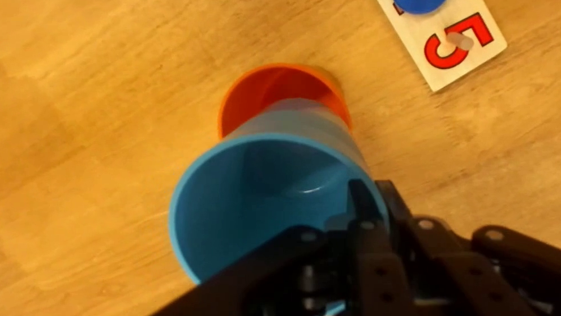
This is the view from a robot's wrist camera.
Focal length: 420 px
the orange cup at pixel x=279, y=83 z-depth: 27.1 centimetres.
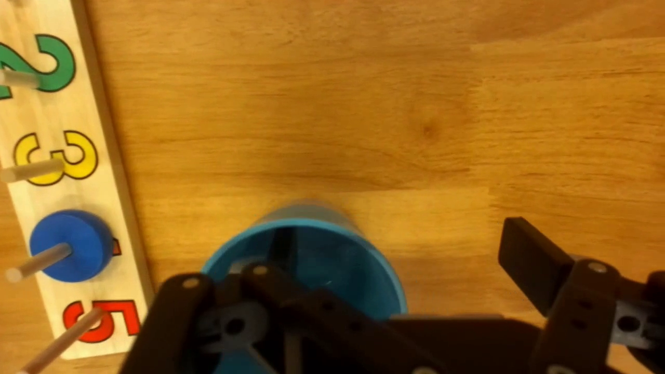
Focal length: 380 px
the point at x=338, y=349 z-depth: 7.9 centimetres.
